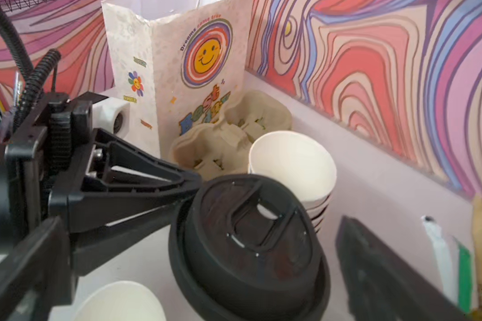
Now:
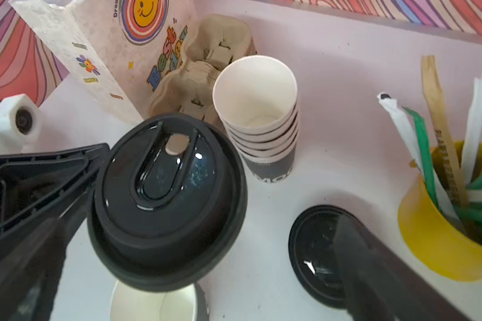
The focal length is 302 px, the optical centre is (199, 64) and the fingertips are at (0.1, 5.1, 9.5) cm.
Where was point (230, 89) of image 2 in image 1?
[266, 154]
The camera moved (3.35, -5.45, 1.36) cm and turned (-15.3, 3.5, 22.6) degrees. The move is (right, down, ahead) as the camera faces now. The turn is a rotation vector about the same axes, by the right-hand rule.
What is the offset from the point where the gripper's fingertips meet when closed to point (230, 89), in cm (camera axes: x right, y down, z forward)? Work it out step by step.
Same point in image 1: (266, 154)
Lens distortion: small, but non-square pixels can throw off triangulation
Estimated depth ~ 35.9 cm
Right of the camera ~ 3.6 cm
Down from the camera ~ 2.8 cm
From the fingertips = (right, down, depth) - fingertips = (3.6, 2.8, 35.9) - (0.1, 5.1, 9.5) = (3.5, -2.3, 26.4) cm
Between the fingers? no
